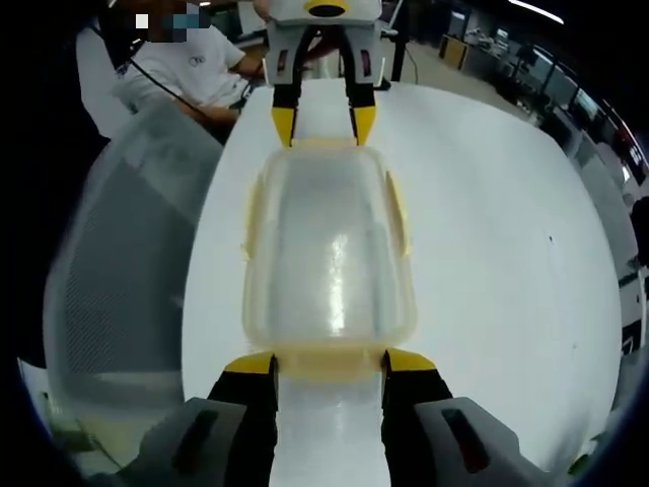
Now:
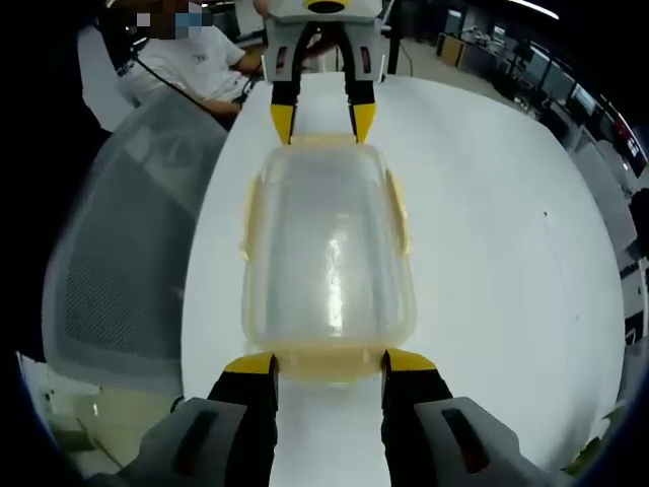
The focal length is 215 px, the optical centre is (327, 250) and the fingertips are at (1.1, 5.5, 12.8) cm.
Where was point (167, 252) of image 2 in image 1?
[167, 261]
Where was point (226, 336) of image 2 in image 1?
[226, 338]
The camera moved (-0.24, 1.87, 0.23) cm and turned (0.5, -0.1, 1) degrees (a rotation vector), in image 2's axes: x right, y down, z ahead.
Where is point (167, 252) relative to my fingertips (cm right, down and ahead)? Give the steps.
Same point in image 1: (167, 261)
Lens distortion: too large to triangulate
Depth by eye: about 23.2 cm
Right of the camera: about -21.5 cm
Down from the camera: about 0.2 cm
From the fingertips = (right, down, depth) - fingertips = (-21.5, 0.2, 23.2) - (1.1, 5.5, 12.8) = (-22.6, -5.3, 10.4) cm
If I closed now, would that point be between the fingertips? no
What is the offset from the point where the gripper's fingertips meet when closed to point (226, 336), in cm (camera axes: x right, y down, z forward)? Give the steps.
Same point in image 1: (226, 338)
Lens distortion: too large to triangulate
Depth by eye: about 19.9 cm
Right of the camera: about -10.8 cm
Down from the camera: about 9.2 cm
From the fingertips = (right, down, depth) - fingertips = (-10.8, 9.2, 19.9) - (1.1, 5.5, 12.8) = (-11.9, 3.7, 7.1) cm
If I closed now, would that point be between the fingertips? no
